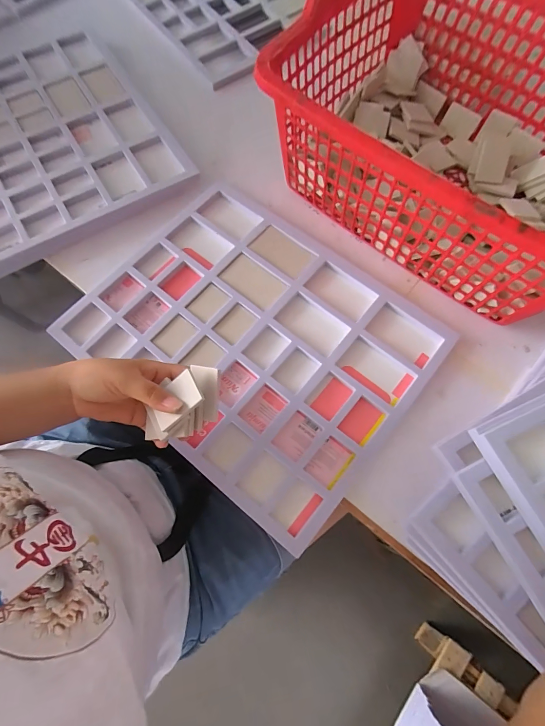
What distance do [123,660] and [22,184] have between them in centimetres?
64.4

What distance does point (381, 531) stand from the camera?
1.226 feet

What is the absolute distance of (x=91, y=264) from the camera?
1.594ft

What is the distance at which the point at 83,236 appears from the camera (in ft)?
1.635

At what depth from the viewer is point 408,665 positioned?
960 millimetres

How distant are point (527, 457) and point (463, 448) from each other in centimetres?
5.6

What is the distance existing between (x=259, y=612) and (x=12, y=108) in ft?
4.993

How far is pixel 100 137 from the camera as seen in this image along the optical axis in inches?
22.44

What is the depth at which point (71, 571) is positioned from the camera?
20.1cm

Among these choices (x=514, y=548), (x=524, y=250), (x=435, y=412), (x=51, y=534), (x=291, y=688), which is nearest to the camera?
(x=51, y=534)

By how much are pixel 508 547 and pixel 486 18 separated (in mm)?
680

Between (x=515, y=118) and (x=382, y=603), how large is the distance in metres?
1.313

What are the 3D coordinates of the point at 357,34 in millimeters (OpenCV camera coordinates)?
(117, -458, 506)

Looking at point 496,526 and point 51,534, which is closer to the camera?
point 51,534

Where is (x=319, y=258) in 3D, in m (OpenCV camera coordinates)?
(0.064, -0.145, 0.491)

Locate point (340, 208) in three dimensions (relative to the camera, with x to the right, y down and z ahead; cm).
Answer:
(9.2, -21.2, 48.6)

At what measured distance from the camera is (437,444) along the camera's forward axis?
13.90 inches

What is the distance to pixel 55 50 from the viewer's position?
2.131 feet

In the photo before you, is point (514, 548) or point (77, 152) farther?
point (77, 152)

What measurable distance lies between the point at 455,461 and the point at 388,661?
3.478ft

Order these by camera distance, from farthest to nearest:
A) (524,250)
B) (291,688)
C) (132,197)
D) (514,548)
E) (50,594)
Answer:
(291,688)
(132,197)
(524,250)
(514,548)
(50,594)

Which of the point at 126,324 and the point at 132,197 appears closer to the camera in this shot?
the point at 126,324

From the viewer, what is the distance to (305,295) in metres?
0.468
